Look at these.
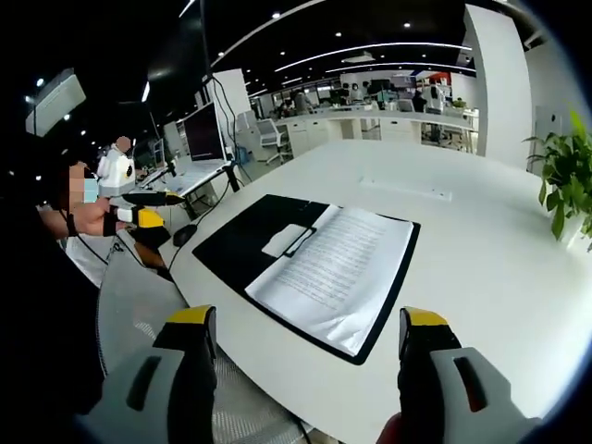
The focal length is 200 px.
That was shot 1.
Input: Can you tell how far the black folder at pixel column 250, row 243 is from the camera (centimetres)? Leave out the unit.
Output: 44.9
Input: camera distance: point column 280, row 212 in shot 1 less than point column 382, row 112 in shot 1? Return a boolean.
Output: true
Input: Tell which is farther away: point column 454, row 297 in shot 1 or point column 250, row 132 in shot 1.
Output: point column 250, row 132 in shot 1
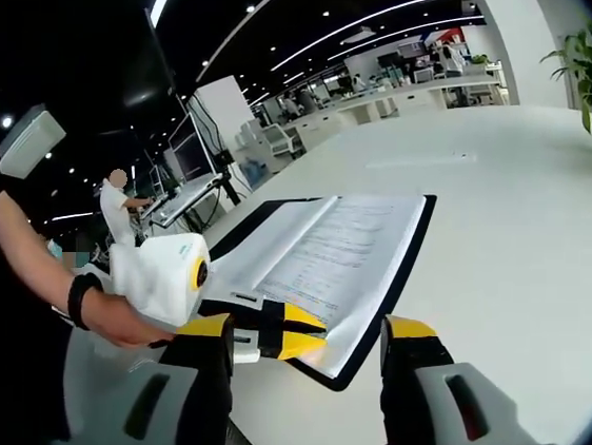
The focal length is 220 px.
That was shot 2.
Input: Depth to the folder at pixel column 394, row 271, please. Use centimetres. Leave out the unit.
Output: 23.4
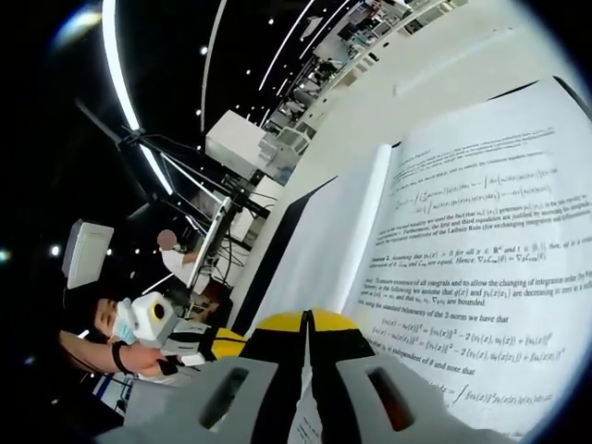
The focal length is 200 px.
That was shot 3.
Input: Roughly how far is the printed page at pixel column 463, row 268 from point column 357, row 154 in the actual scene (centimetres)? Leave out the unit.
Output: 22.9
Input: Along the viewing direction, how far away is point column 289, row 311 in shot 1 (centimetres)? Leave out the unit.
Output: 27.2
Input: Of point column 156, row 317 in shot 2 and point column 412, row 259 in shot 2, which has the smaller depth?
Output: point column 156, row 317 in shot 2
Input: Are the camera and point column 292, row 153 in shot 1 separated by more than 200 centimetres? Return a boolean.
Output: true
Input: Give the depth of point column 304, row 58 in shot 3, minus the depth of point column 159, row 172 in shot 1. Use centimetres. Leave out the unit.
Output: 255.3
